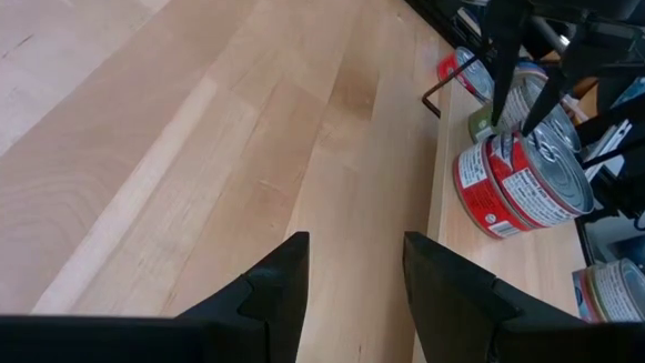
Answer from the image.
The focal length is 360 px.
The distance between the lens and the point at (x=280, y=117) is 27.6 cm.
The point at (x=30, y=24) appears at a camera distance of 19.6 cm.
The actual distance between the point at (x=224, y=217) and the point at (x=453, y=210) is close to 17.3 cm.
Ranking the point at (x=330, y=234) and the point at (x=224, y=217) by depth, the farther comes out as the point at (x=330, y=234).
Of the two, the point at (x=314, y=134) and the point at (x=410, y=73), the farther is the point at (x=410, y=73).
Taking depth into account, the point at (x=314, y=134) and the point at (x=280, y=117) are 3.2 cm apart.
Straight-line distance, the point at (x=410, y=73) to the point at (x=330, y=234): 26.8 cm.
